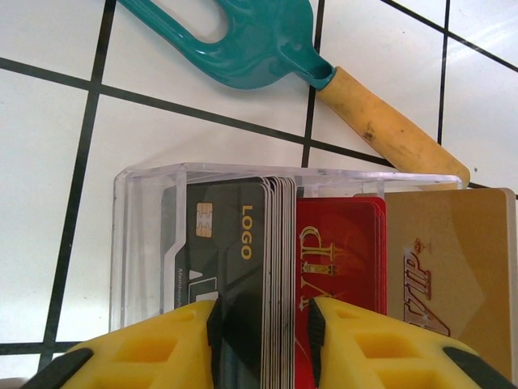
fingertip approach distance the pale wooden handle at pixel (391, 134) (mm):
93
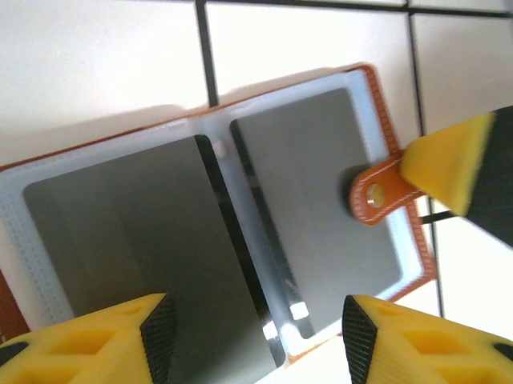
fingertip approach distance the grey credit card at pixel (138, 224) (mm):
12
